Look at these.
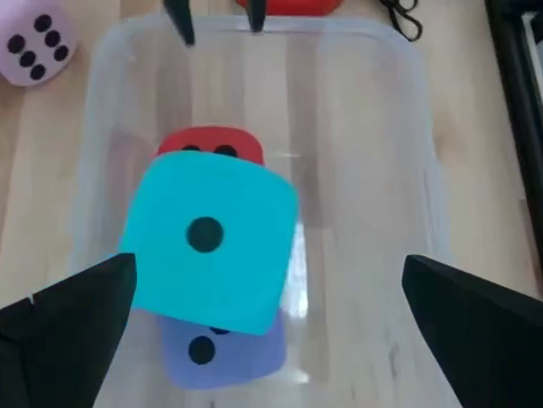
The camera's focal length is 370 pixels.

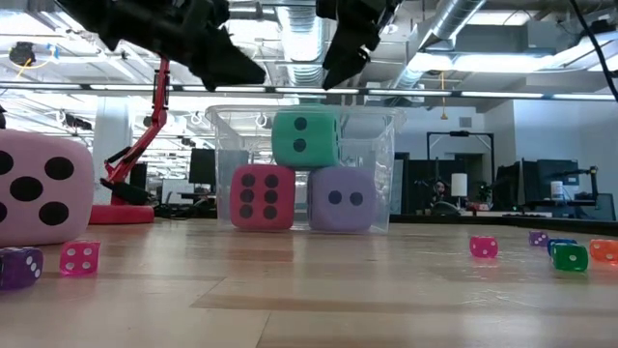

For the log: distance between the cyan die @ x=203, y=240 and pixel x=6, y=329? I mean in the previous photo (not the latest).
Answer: About 11.1 centimeters
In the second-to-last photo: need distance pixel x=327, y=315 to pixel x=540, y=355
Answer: About 26.6 centimeters
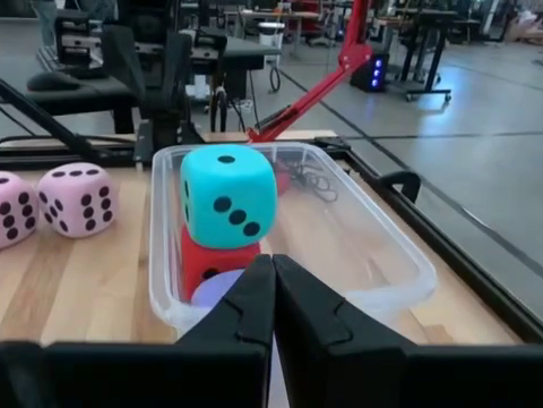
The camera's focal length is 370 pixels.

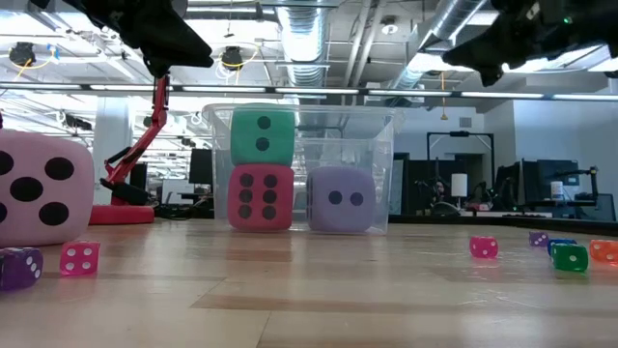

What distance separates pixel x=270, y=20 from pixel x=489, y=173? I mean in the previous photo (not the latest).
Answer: About 359.3 centimeters
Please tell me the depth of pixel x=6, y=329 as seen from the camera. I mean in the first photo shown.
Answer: About 5.8 centimeters
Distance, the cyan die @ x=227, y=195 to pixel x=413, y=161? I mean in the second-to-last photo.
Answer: About 292.5 centimeters
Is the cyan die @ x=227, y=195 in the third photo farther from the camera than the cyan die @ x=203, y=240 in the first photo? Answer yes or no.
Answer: Yes
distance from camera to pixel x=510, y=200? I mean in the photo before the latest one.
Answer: About 257.6 centimeters
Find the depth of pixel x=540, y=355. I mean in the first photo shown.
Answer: About 6.9 centimeters
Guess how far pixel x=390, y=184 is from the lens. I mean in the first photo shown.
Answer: About 36.4 centimeters
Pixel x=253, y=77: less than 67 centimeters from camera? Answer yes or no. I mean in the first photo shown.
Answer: Yes
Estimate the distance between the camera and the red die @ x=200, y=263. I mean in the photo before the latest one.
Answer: About 35.5 centimeters
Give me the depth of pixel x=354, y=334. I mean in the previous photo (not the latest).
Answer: About 6.2 centimeters
